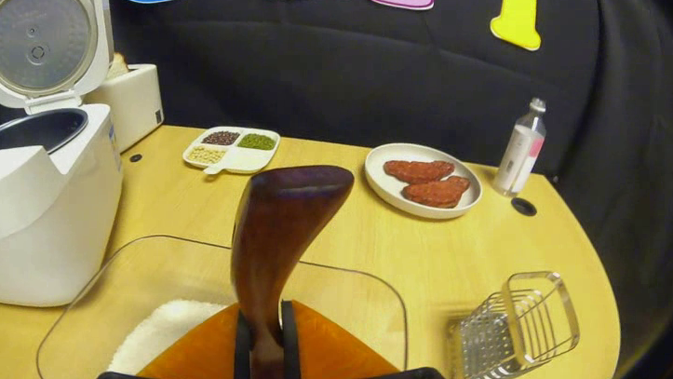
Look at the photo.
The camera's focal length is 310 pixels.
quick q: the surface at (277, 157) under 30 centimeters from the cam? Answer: nope
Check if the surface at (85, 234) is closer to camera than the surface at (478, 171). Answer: yep
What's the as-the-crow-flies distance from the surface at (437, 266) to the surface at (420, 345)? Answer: 12 centimeters
